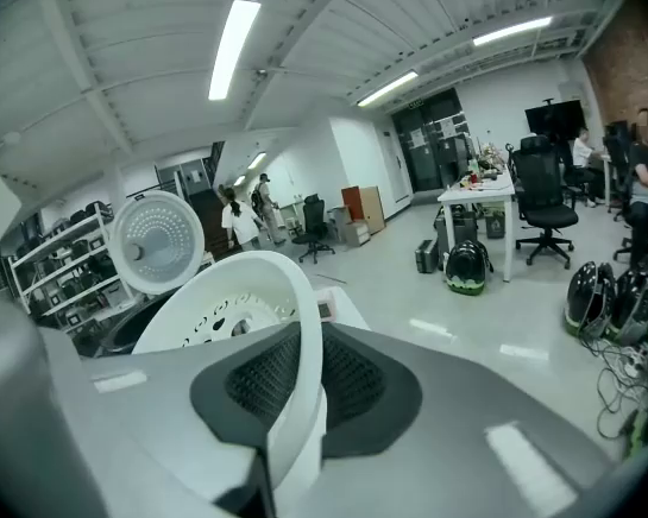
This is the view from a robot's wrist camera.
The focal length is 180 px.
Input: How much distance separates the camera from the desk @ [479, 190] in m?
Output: 1.13 m
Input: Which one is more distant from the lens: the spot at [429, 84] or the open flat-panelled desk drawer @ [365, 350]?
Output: not found
